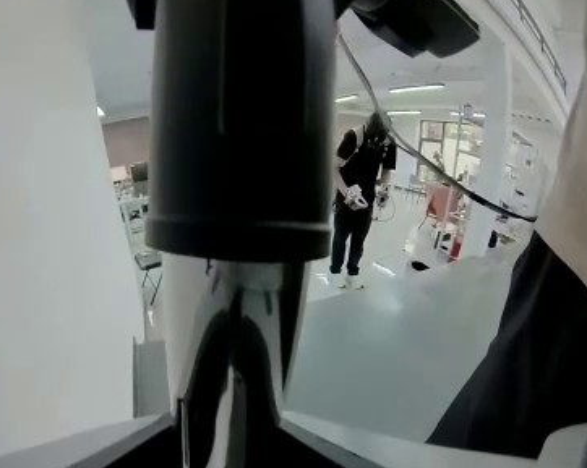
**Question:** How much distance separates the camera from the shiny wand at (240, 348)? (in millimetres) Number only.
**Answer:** 63

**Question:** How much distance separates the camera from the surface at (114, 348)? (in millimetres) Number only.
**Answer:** 733

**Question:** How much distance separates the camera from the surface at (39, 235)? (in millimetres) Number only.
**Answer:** 380

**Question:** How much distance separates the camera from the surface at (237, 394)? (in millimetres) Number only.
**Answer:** 63

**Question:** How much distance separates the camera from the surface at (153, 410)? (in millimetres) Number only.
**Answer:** 802

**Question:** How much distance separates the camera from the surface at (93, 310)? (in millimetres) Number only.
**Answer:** 628

